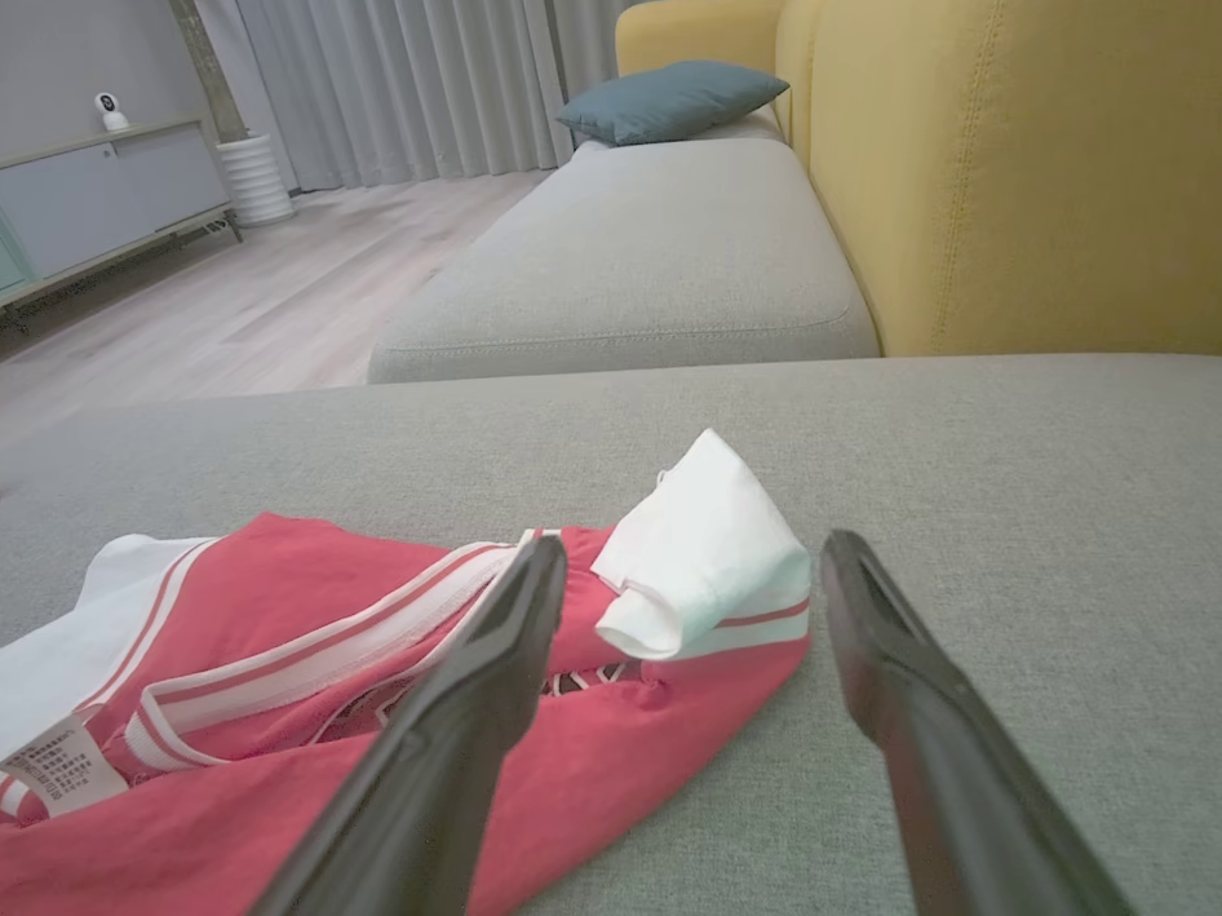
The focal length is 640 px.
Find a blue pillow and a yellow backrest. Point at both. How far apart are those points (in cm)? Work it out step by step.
Blue pillow: at (651, 106), depth ≈ 152.8 cm
Yellow backrest: at (1065, 138), depth ≈ 46.2 cm
Gap across the image ≈ 77.8 cm
Depth gap = 152.8 − 46.2 = 106.6 cm
Total distance = √(gap across the image² + depth gap²) = √(77.8² + 106.6²) = 132.0 cm
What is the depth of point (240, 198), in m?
2.89
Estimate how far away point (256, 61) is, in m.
3.31
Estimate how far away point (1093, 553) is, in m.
0.28
